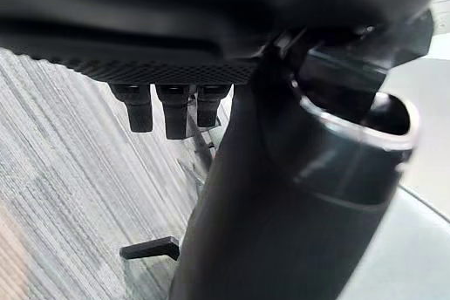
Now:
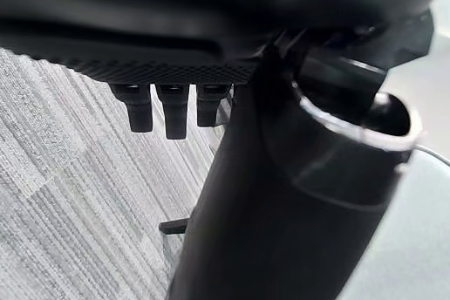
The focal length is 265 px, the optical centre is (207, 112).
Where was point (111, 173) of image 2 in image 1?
[66, 199]
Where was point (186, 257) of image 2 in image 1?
on the gripper
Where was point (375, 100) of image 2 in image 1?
on the gripper
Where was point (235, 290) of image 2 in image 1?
on the gripper
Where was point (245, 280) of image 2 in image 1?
on the gripper
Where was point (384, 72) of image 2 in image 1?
on the gripper
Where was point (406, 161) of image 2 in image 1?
on the gripper
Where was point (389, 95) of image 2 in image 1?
on the gripper
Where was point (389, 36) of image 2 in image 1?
on the gripper
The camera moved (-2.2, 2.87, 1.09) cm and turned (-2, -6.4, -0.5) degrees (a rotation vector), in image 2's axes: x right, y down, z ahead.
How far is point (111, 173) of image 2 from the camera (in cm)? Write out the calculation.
Match in image 1: (66, 199)
Lens distortion: small
Without the rotation = (66, 199) rotated by (2, 6.4, 0.5) degrees = (103, 184)
Parallax in y = 184 - 173 = 11 px
Pixels from centre = 184 - 112 = 72 px
Depth = (focal length * move down - pixels from centre * move ahead) / parallax = (265 * 2.87 - 72 * 1.09) / 11 = (760.55 - 78.48) / 11 = 682.07 / 11 = 62.0 cm
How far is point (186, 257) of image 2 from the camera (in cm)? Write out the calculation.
Match in image 1: it moves with the camera, so can't triangulate
Estimated depth: about 7.8 cm
